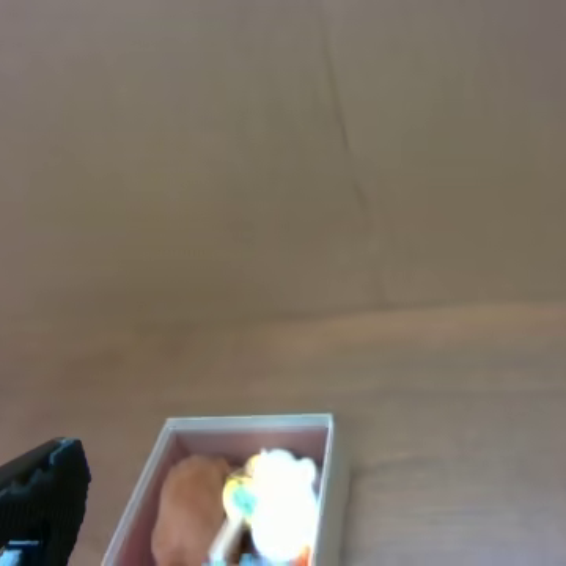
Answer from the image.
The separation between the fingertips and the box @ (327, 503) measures 15.9 in.
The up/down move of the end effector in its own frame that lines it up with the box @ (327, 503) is 12.0 in down.
